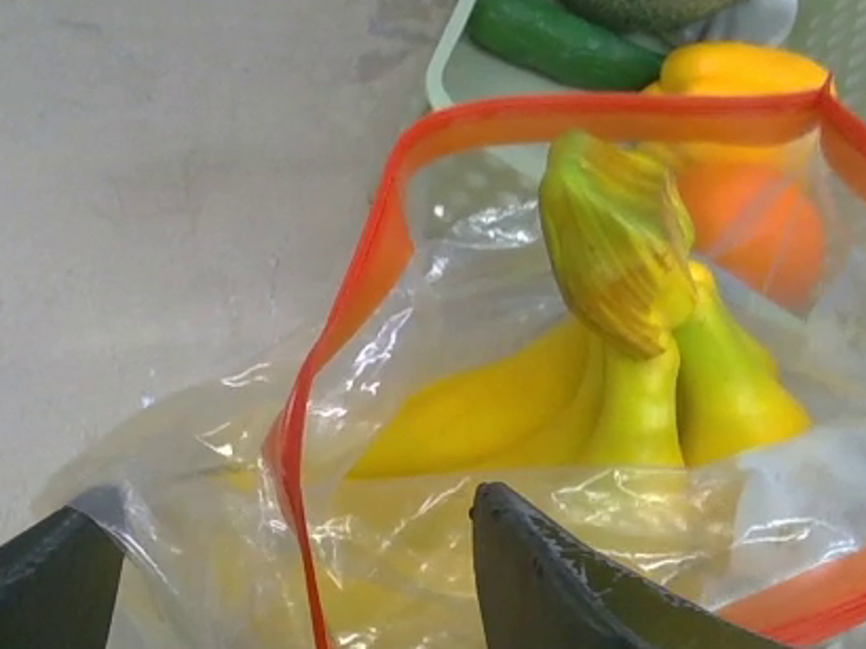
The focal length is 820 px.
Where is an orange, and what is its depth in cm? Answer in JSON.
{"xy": [757, 218], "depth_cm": 18.4}
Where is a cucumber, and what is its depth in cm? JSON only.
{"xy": [516, 28], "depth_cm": 38.4}
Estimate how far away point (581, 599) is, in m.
0.10
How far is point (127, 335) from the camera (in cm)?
30.5
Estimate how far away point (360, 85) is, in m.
0.37
